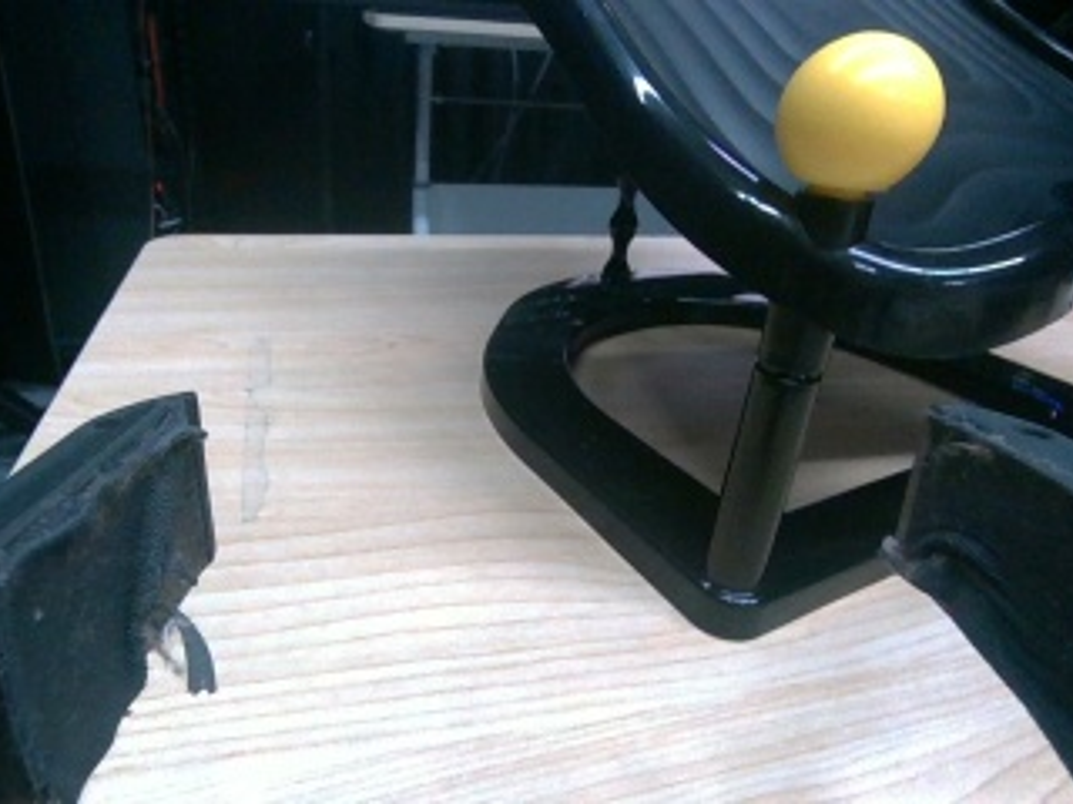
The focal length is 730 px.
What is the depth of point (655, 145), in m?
0.176
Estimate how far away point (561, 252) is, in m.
0.532
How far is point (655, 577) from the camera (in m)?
0.216
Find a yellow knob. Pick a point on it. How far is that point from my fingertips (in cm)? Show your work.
Where the fingertips would meet: pixel (551, 416), depth ≈ 11.2 cm
Yellow knob: pixel (863, 95), depth ≈ 13.8 cm
Ahead = object depth − fingertip depth = 13.8 − 11.2 = 2.6 cm
Right of the fingertips ≈ 6.2 cm
Down from the fingertips ≈ -6.1 cm
Total distance = √(ahead² + right² + down²) = √(2.6² + 6.2² + (-6.1)²) = 9.1 cm
